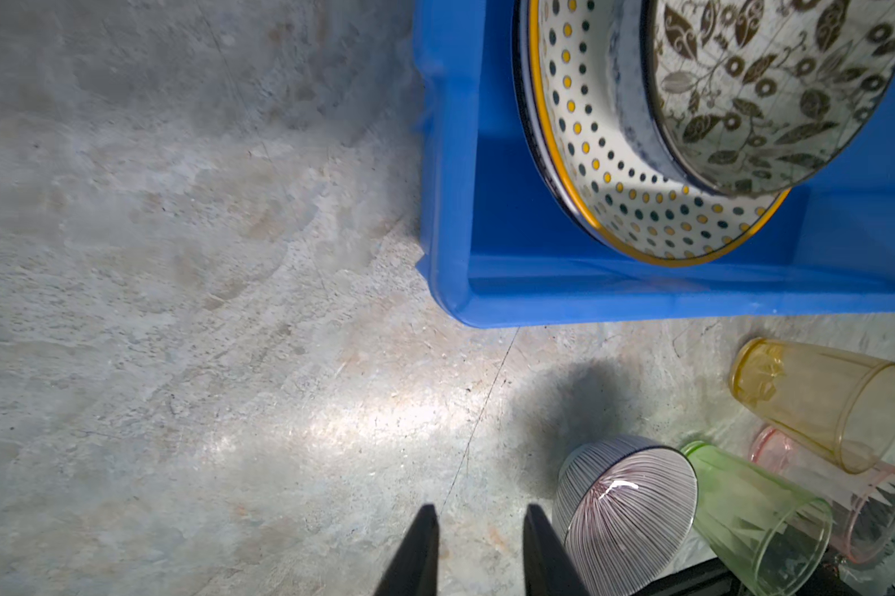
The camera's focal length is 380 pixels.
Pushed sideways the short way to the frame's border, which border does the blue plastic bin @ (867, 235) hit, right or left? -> Right
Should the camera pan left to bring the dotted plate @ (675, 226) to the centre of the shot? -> No
